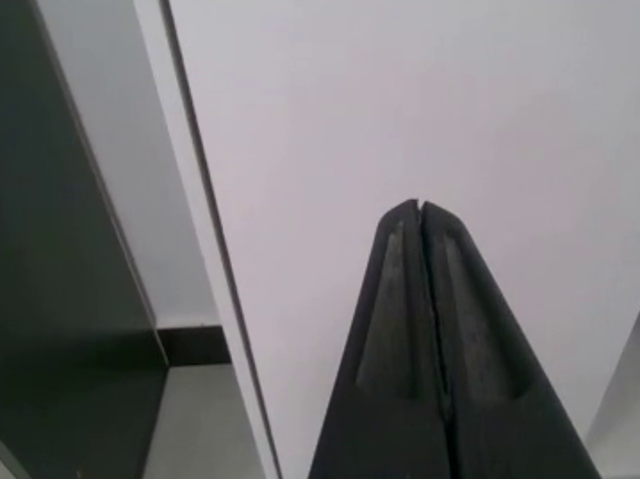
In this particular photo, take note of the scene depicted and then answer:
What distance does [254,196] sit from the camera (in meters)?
0.281

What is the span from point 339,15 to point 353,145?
57 mm

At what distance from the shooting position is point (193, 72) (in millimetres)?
240

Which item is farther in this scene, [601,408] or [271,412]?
[601,408]

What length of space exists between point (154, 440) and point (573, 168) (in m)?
0.596

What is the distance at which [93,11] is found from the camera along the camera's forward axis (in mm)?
494

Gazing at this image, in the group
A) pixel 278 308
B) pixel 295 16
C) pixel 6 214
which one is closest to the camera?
pixel 295 16

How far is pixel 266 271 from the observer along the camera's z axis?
31.2 cm

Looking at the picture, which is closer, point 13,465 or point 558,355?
point 558,355

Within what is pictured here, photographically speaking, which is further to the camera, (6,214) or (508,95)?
(6,214)

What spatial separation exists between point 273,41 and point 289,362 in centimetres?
20.1

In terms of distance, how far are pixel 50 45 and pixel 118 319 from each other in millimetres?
269

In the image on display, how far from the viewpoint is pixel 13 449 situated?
1.439 feet

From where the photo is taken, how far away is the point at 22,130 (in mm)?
467

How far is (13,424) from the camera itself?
1.443ft

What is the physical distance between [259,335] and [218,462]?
15.41 inches

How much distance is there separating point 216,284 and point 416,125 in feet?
0.447

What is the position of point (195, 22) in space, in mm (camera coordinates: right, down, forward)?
(-46, -81, 227)

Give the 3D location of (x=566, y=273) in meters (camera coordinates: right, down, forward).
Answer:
(0.135, 0.018, 0.315)

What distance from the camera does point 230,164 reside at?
10.57 inches

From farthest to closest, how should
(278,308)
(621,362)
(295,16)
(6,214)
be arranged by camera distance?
(621,362)
(6,214)
(278,308)
(295,16)

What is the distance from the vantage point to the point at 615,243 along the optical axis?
301 mm

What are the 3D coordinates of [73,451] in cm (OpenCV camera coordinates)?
(-20.8, 18.1, 52.3)
